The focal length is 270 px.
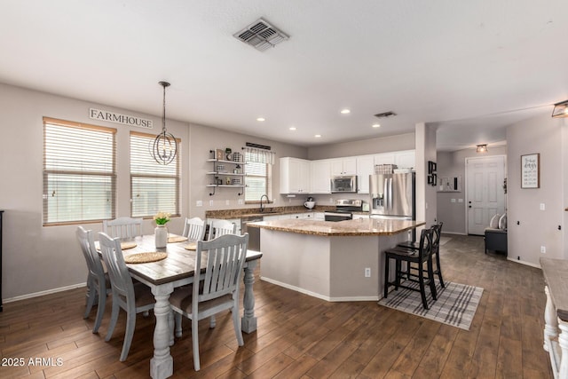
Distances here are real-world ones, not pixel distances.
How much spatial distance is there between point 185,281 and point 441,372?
2.04m

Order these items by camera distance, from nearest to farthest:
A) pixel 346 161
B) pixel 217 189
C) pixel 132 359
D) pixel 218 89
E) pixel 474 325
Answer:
pixel 132 359
pixel 474 325
pixel 218 89
pixel 217 189
pixel 346 161

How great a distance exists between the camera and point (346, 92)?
3.54m

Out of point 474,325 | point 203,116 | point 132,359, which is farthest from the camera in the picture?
point 203,116

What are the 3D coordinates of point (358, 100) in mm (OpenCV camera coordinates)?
(1057, -1265, 3842)

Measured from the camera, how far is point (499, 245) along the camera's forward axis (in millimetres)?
5602

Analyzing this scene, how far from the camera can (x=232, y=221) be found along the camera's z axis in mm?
5246

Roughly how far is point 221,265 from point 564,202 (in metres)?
5.44

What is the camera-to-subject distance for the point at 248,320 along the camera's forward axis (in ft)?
8.38

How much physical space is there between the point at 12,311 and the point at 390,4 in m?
4.78

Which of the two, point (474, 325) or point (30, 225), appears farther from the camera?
point (30, 225)

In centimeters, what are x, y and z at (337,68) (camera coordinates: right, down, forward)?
(57, -128, 285)

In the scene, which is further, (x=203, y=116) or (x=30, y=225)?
(x=203, y=116)

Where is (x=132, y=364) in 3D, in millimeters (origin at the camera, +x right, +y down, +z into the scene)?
(-1179, 1362, 2100)

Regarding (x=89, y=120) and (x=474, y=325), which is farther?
(x=89, y=120)

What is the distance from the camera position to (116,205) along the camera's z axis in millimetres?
4180

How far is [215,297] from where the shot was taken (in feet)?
7.30

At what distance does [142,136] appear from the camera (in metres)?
4.49

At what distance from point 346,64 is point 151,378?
3.19m

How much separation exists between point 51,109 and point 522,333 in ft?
19.7

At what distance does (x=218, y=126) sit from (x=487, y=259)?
590 centimetres

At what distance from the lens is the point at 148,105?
4.04m

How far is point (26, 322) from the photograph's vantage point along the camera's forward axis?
9.11 feet
